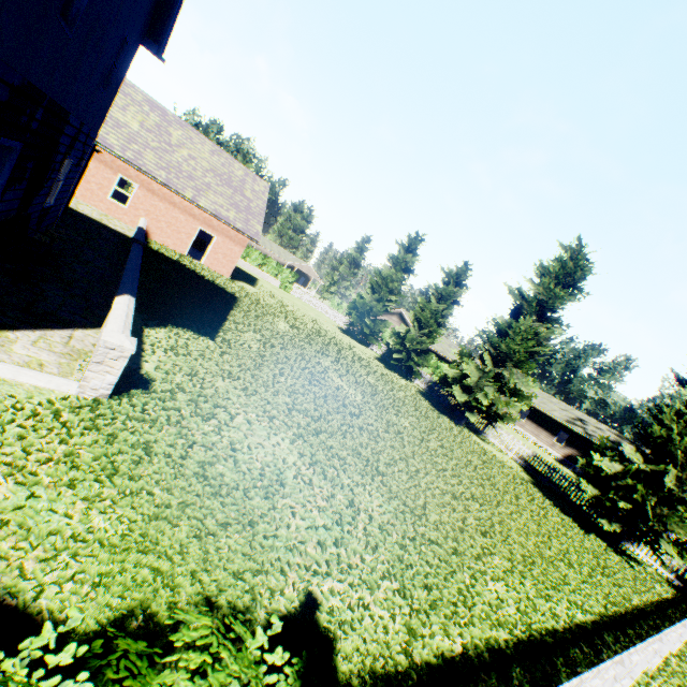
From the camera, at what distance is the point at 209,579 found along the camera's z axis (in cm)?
364

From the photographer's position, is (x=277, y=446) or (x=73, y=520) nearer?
(x=73, y=520)

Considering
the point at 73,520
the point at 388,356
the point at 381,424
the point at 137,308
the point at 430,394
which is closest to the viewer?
the point at 73,520

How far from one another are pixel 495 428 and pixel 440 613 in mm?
20991

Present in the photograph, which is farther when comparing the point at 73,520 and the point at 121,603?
the point at 73,520

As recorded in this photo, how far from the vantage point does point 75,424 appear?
4488 millimetres

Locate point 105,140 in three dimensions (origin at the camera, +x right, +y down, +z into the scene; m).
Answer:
(-13.19, -11.29, 19.06)

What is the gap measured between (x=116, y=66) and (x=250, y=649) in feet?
43.5

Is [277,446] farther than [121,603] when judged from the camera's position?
Yes

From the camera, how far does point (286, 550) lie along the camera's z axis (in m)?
4.59

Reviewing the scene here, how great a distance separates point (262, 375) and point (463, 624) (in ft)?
24.3

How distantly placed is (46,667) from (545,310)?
79.8 ft

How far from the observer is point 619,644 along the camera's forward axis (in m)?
7.45

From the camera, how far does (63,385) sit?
4934 mm

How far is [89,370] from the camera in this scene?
194 inches

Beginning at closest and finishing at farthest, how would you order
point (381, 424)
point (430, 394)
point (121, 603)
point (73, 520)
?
point (121, 603) → point (73, 520) → point (381, 424) → point (430, 394)

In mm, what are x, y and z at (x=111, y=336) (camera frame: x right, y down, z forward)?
(-3338, -100, 4934)

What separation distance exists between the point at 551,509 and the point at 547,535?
465cm

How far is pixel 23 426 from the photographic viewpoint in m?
3.99

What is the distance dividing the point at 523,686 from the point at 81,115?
562 inches

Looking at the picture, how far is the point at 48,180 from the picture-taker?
860 centimetres

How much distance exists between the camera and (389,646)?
4.14m

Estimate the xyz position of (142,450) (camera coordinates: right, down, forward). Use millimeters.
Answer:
(-2776, 1473, 4738)
